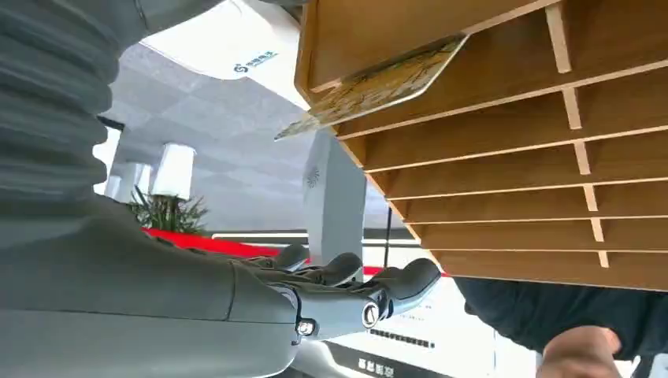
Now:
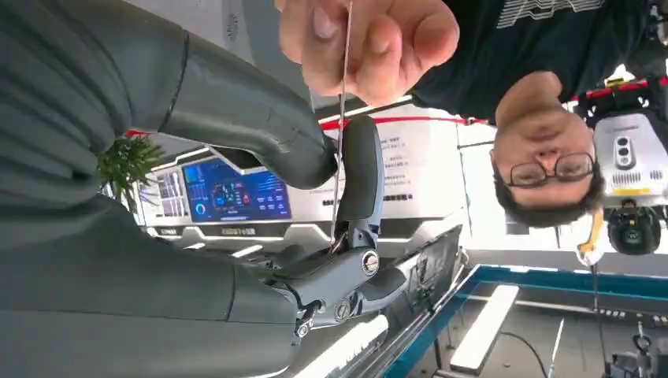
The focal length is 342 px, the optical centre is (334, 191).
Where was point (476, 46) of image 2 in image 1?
[534, 288]
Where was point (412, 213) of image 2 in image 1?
[431, 365]
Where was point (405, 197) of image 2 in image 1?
[427, 344]
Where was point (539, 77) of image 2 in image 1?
[596, 331]
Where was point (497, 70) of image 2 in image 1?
[552, 313]
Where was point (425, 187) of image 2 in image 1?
[451, 341]
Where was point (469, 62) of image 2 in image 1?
[525, 301]
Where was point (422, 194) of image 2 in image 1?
[446, 347]
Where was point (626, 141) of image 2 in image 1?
out of view
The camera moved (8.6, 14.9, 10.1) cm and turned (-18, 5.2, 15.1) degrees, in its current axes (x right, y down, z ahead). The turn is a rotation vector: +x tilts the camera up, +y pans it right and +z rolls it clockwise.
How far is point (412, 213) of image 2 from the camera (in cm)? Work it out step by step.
Match in image 1: (431, 365)
Lens distortion: small
Corrected for the turn = (431, 365) rotated by (18, -5.2, -15.1) degrees = (415, 221)
Parallax in y = 221 − 213 = 8 px, too small to triangulate
Estimated depth ≈ 519.4 cm
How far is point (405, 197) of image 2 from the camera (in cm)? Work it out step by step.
Match in image 1: (427, 344)
Lens distortion: small
Corrected for the turn = (427, 344) rotated by (18, -5.2, -15.1) degrees = (409, 205)
Parallax in y = 205 − 197 = 8 px, too small to triangulate
Estimated depth ≈ 522.6 cm
